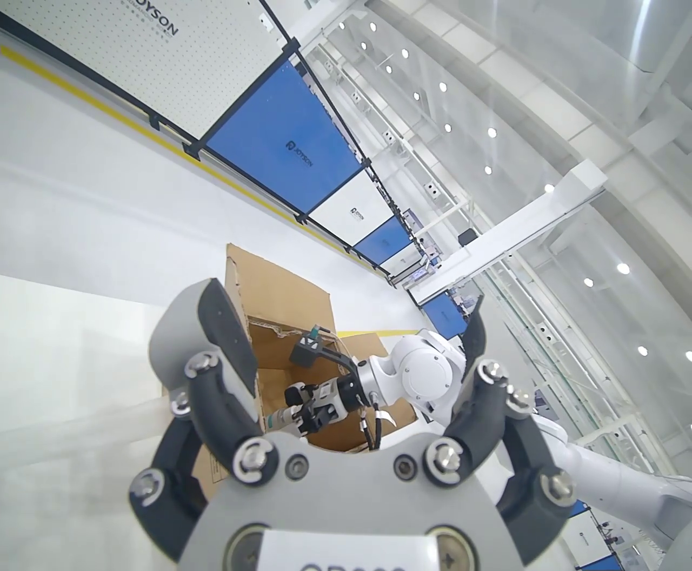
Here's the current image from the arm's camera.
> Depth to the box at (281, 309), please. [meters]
0.48 m
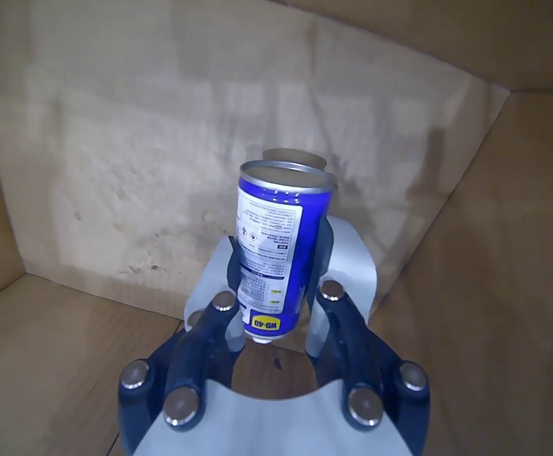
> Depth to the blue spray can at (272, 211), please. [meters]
0.11 m
